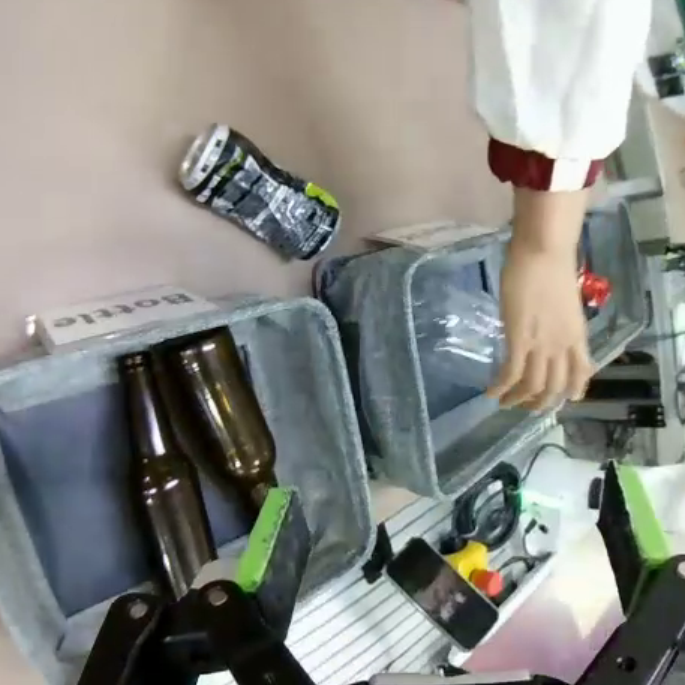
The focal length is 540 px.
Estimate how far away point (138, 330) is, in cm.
30.2
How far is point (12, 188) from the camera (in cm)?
31.5
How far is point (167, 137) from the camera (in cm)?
39.2
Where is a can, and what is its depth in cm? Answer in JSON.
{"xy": [227, 173], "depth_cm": 38.2}
